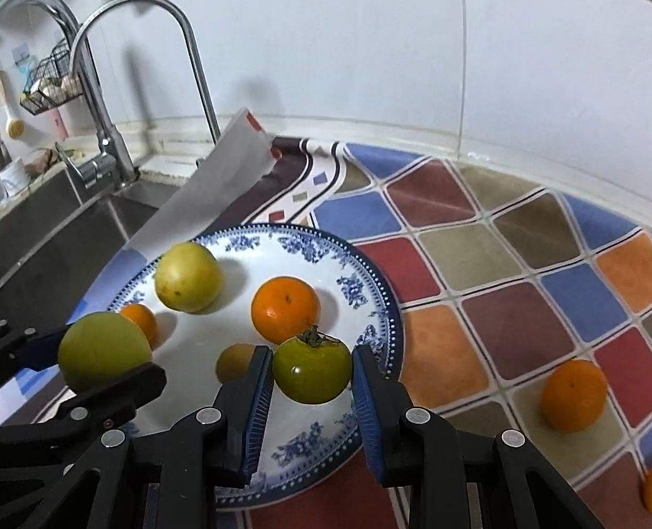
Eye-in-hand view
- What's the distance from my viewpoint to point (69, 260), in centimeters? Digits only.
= 33.7
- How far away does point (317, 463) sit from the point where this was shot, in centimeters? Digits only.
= 13.3
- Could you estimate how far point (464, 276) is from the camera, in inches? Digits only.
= 8.9
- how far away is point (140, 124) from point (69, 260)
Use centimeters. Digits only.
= 29.8
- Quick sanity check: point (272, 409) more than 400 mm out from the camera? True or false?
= false
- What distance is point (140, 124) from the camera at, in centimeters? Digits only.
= 49.1
